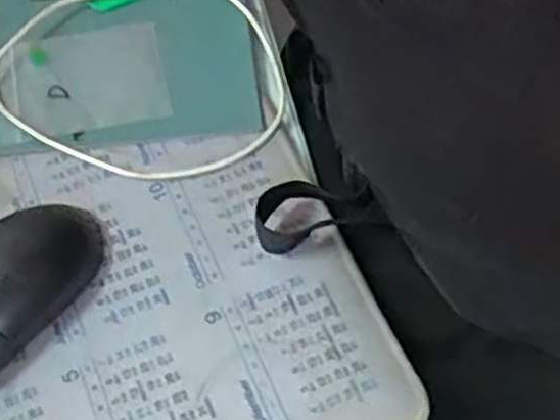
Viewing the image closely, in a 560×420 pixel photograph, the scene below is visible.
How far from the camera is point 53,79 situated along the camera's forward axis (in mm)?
439

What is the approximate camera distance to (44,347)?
0.377m

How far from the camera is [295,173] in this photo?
0.430 m

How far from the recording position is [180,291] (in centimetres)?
39.6

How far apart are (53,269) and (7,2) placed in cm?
19.4

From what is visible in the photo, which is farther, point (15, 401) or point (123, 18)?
point (123, 18)

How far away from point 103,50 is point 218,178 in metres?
0.114

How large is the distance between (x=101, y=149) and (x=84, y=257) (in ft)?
0.228

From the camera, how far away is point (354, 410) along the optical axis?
0.375 m

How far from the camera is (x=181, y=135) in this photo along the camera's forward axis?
0.433m

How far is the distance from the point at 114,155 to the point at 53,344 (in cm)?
11.3

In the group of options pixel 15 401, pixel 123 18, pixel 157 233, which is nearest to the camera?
pixel 15 401

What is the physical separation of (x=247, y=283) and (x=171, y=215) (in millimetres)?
57

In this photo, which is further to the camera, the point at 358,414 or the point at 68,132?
the point at 68,132

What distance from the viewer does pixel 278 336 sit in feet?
1.274

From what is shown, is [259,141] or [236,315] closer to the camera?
[236,315]

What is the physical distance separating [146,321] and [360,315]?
0.109 metres

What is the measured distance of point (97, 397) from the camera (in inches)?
14.62

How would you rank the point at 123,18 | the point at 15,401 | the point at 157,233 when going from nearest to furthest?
the point at 15,401, the point at 157,233, the point at 123,18

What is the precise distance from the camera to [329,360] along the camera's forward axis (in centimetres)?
38.5

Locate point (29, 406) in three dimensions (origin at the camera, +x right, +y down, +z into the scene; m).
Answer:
(-0.123, 0.096, 0.365)

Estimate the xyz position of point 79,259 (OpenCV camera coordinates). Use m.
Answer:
(-0.105, 0.026, 0.388)

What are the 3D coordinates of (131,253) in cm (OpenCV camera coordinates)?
(-8.0, 2.4, 40.3)
